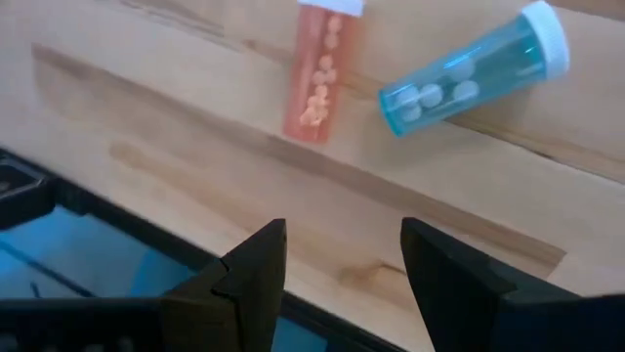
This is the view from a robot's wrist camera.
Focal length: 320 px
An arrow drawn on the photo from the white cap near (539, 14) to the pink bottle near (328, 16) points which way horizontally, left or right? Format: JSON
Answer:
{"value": "left"}
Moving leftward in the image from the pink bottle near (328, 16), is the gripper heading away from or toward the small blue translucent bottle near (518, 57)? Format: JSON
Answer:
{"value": "away from"}
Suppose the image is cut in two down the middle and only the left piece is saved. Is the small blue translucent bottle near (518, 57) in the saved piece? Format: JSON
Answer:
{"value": "no"}
